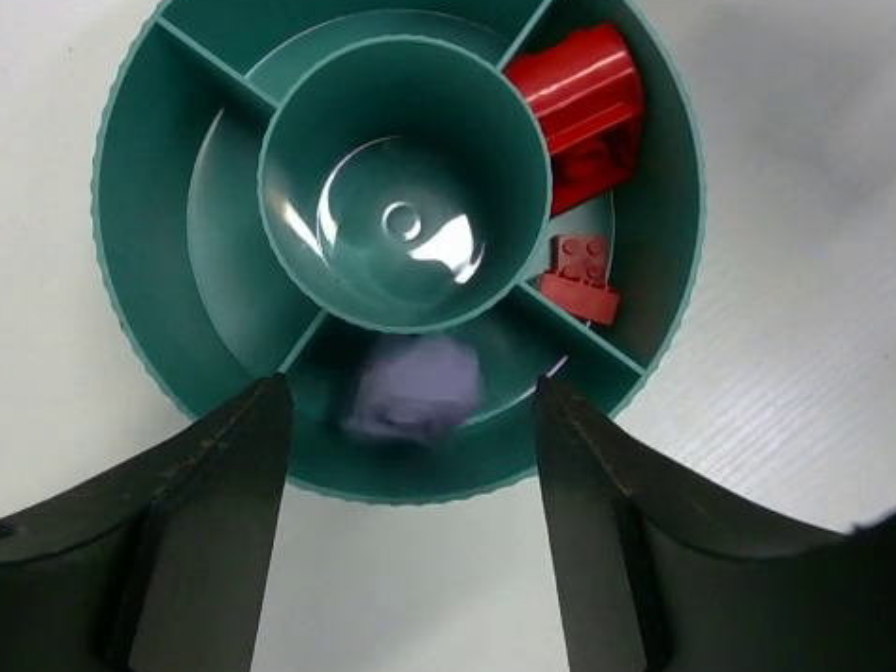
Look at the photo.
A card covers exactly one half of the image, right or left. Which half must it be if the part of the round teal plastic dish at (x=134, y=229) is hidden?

Left.

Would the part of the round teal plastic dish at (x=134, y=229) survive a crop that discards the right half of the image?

Yes.

